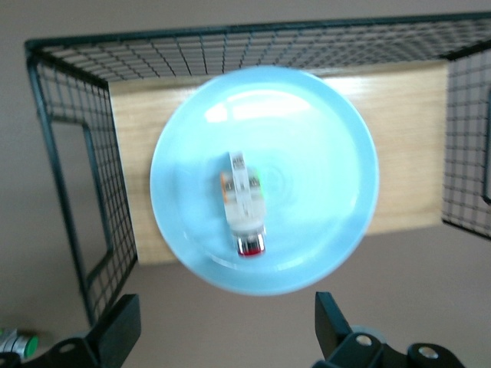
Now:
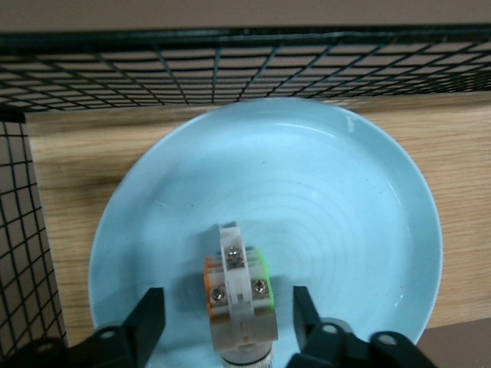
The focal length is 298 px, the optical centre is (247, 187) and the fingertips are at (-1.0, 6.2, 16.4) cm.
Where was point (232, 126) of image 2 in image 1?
[235, 86]
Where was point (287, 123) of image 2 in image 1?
[271, 84]
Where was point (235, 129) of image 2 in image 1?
[237, 88]
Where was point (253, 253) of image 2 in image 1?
[251, 169]
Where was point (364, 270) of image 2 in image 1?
[328, 182]
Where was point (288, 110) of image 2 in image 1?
[270, 75]
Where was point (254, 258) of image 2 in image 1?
[251, 169]
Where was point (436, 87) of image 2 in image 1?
[383, 58]
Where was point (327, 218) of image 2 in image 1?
[301, 147]
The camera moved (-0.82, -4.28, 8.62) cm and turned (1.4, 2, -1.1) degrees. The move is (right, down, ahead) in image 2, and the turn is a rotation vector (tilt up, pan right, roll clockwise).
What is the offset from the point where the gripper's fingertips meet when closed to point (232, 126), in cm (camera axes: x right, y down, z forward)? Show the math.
In image 1: (235, 86)
Lens distortion: small
With the camera's turn undone = (235, 86) rotated by (-1.4, -2, 1.1) degrees = (227, 94)
Parallax in y = 94 - 126 = -32 px
Pixels from centre = 94 - 187 = -93 px
Depth = (focal length · move down - pixels from centre · move ahead) / parallax = (298 · (-4.28) - (-93) · 8.62) / (-32) = (-1275.44 - (-801.66)) / (-32) = -473.78 / (-32) = 14.8 cm
Right of the camera = (x - centre x) · depth / focal length = (232 - 247) · 14.8 / 298 = -0.7 cm
Down from the camera = (y - centre y) · depth / focal length = (126 - 187) · 14.8 / 298 = -3.0 cm
From the fingertips = (right, down, depth) - fingertips = (-0.7, -3.0, 14.8) - (-1.0, 6.2, 16.4) = (0.3, -9.2, -1.6) cm
Between the fingers? no
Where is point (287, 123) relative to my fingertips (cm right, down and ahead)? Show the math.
In image 1: (271, 84)
Lens distortion: small
With the camera's turn undone = (271, 84) rotated by (-1.4, -2, 1.1) degrees = (262, 93)
Parallax in y = 93 - 123 = -30 px
Pixels from centre = 93 - 187 = -94 px
Depth = (focal length · move down - pixels from centre · move ahead) / parallax = (298 · (-4.28) - (-94) · 8.62) / (-30) = (-1275.44 - (-810.28)) / (-30) = -465.16 / (-30) = 15.5 cm
Right of the camera = (x - centre x) · depth / focal length = (287 - 247) · 15.5 / 298 = 2.1 cm
Down from the camera = (y - centre y) · depth / focal length = (123 - 187) · 15.5 / 298 = -3.3 cm
From the fingertips = (right, down, depth) - fingertips = (2.1, -3.3, 15.5) - (-1.0, 6.2, 16.4) = (3.1, -9.5, -0.9) cm
Between the fingers? no
